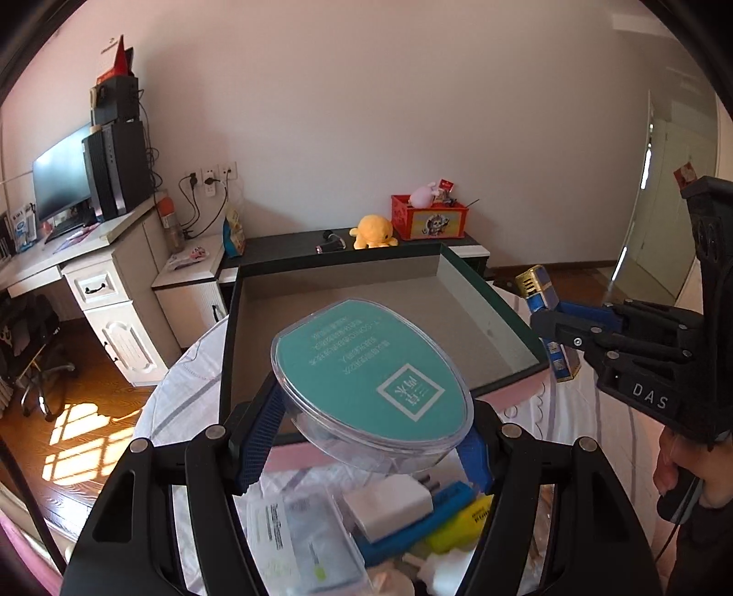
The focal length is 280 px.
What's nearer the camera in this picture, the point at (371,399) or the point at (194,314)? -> the point at (371,399)
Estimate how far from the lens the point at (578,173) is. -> 1458 millimetres
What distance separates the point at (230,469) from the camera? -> 63 millimetres
